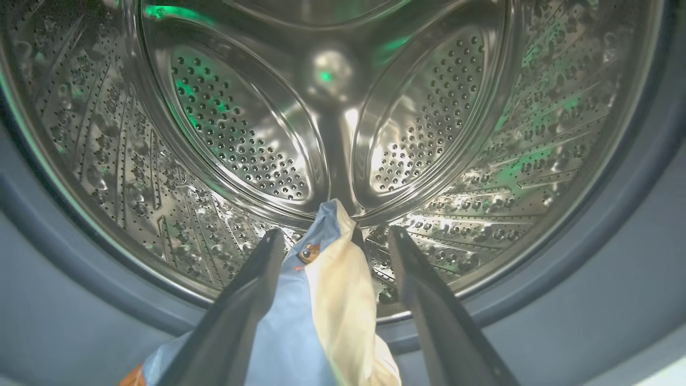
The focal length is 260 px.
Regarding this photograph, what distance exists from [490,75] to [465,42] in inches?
2.16

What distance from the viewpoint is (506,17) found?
0.310 metres

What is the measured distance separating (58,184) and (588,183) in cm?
30.7

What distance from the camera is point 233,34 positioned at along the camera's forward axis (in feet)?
1.070

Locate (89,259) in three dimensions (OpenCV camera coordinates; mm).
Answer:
(-139, 29, 138)

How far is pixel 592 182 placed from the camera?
5.95 inches

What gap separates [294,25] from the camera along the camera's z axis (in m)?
0.318

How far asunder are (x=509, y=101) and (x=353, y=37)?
0.221 m

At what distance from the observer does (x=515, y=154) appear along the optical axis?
320 millimetres

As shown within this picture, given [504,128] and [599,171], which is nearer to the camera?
[599,171]

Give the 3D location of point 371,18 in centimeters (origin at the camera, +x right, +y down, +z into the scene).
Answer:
(3.8, -23.6, 31.9)

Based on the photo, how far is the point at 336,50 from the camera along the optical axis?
0.341 metres

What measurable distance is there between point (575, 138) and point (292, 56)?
341 millimetres

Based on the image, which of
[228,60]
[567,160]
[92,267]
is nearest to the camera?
[92,267]

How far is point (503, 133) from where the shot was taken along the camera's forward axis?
34.1 centimetres

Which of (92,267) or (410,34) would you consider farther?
(410,34)

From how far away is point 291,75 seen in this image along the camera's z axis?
1.182 ft

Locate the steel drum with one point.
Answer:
[241, 123]
